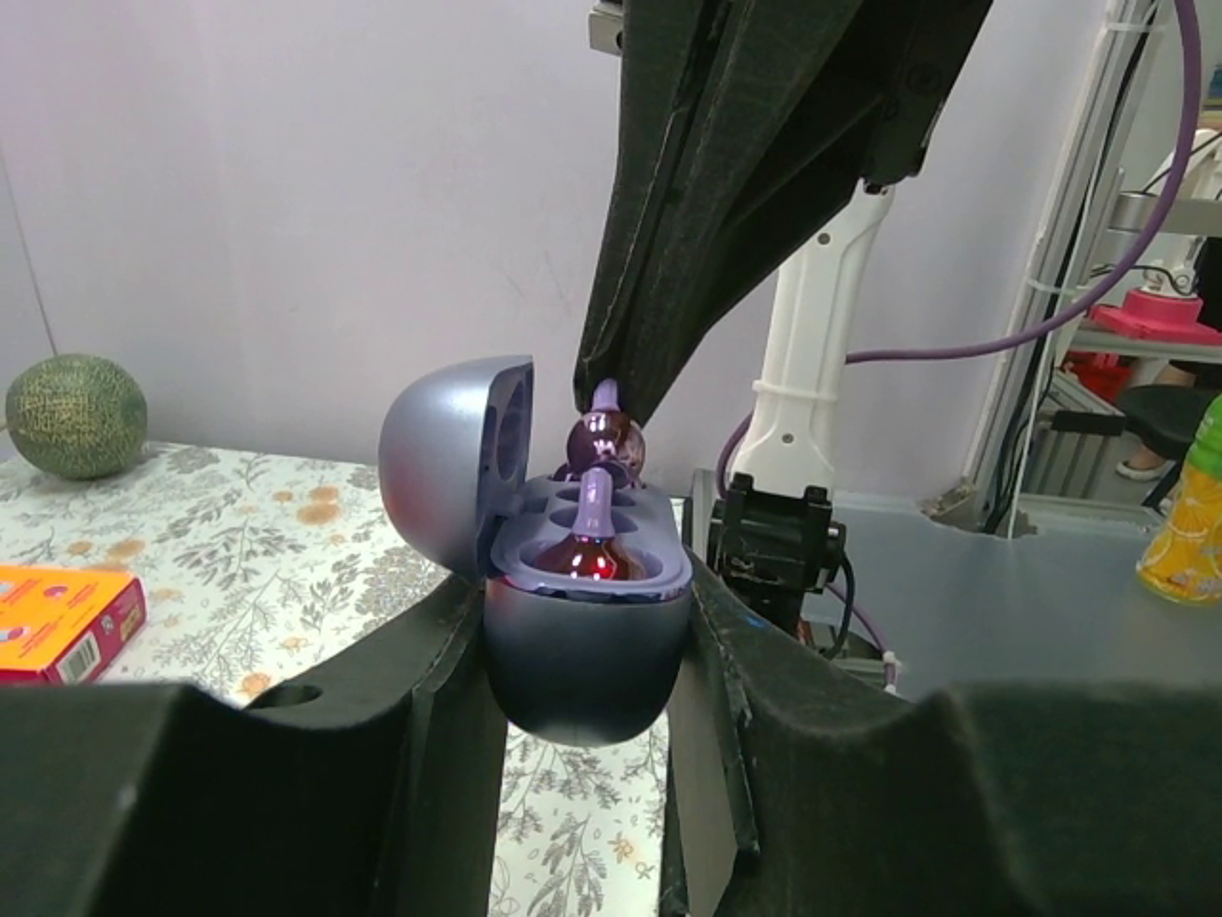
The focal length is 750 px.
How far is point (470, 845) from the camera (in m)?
0.102
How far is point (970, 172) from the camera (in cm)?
66.7
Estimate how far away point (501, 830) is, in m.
0.413
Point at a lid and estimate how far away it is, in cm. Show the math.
Position in the image: (455, 430)
Opposite edges: (443, 566), (460, 364)
Size in the image = sqrt((460 - 443)**2 + (566 - 364)**2) = 203 px
True size ~ 2.6 cm
Distance from the camera = focal length * true size / size in the image = 750 * 2.6 / 203 = 9.6 cm
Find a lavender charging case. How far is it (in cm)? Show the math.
Position in the image: (583, 650)
Opposite edges: (447, 368), (654, 720)
Size in the image = sqrt((654 - 447)**2 + (720 - 368)**2) = 408 px
True size ~ 5.3 cm
Distance from the camera = focal length * true size / size in the image = 750 * 5.3 / 408 = 9.7 cm
